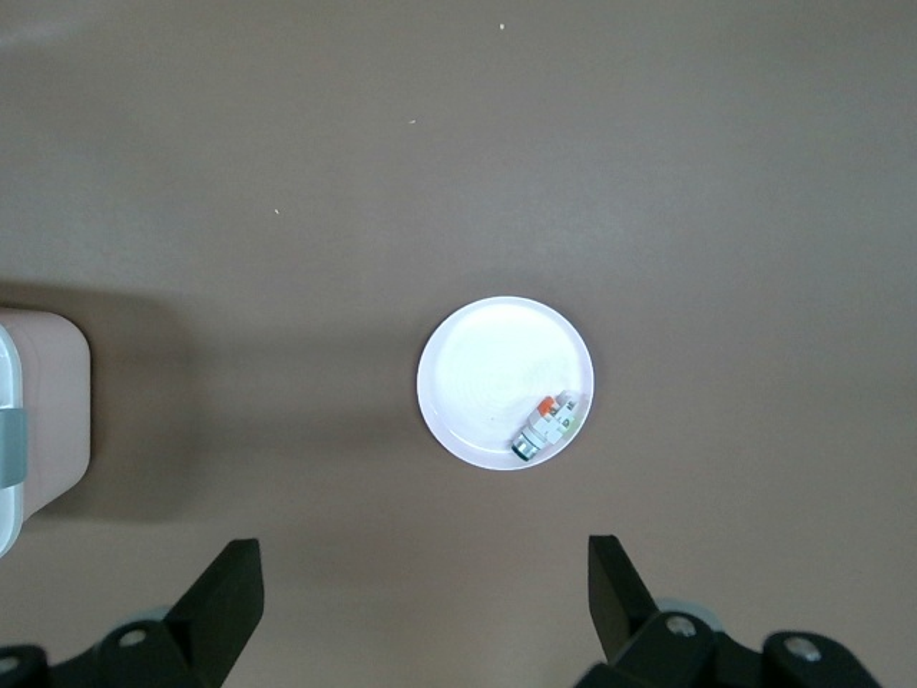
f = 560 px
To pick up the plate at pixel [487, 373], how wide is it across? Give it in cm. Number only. 18.5
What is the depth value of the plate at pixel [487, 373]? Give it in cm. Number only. 59.0
